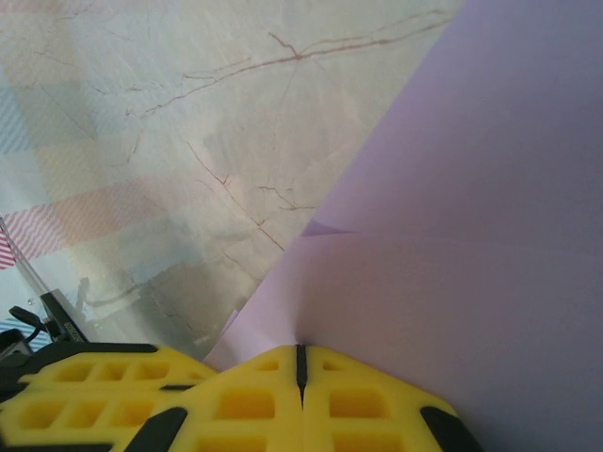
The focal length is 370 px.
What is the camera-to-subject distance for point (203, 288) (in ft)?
0.408

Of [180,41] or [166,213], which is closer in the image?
[180,41]

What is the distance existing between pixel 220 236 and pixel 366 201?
52mm

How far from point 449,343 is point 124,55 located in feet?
0.363

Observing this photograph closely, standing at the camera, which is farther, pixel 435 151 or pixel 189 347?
pixel 189 347

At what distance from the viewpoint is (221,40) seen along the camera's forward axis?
0.246 ft

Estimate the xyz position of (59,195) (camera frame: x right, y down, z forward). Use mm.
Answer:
(-142, -19, 220)

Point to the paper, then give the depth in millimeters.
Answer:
[452, 236], 56 millimeters

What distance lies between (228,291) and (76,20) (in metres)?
0.100

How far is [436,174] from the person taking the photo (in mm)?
54

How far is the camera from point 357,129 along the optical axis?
61 mm

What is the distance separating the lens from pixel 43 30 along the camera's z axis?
5.58 inches

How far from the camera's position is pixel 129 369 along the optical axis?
0.397ft

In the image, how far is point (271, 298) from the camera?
0.094 m

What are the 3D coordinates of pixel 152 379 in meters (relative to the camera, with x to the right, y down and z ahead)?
(-0.049, 0.052, 0.125)

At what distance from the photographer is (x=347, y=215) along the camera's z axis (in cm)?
6.9

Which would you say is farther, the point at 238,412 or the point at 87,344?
the point at 87,344
